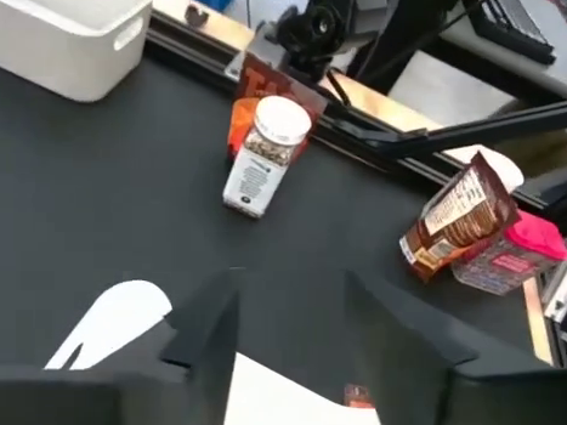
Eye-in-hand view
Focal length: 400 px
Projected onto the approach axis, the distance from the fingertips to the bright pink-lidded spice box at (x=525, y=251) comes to twenty-three centimetres.
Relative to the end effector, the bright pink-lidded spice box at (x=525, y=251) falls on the right.
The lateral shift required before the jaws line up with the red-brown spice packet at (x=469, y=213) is eighteen centimetres to the right.
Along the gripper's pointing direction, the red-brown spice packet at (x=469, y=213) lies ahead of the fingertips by twenty-three centimetres.
